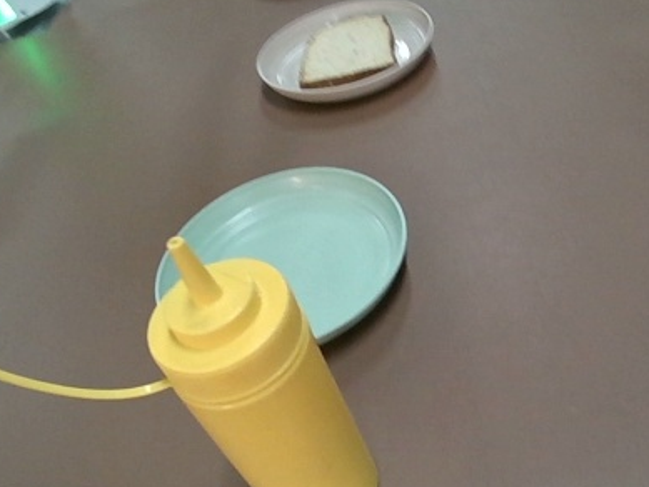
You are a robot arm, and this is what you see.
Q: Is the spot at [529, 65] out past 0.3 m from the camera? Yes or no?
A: Yes.
